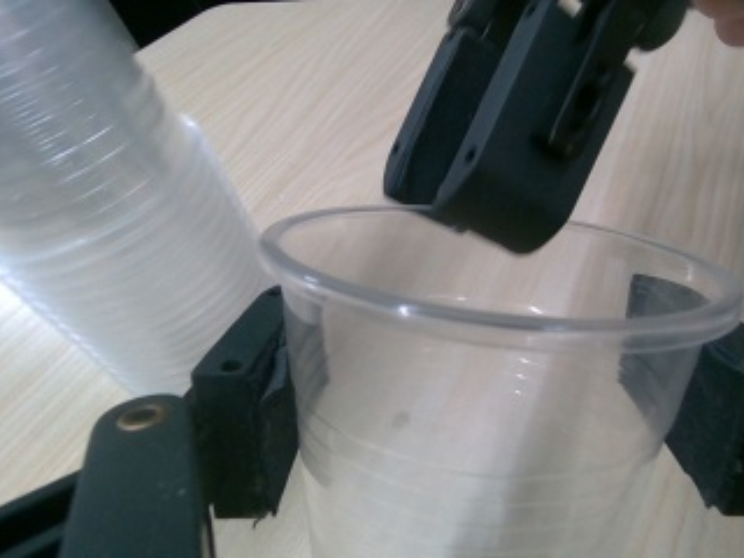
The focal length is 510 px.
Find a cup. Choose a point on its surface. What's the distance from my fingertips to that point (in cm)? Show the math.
Where the fingertips would meet: at (471, 308), depth ≈ 11.2 cm
Cup: at (491, 363), depth ≈ 5.9 cm
Ahead = object depth - fingertip depth = 5.9 - 11.2 = -5.3 cm
Right of the fingertips ≈ -0.3 cm
Down from the fingertips ≈ 0.3 cm
Distance = √(ahead² + right² + down²) = √((-5.3)² + (-0.3)² + 0.3²) = 5.3 cm
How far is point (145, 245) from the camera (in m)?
0.14
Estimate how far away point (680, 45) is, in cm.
32.9
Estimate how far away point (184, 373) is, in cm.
16.7
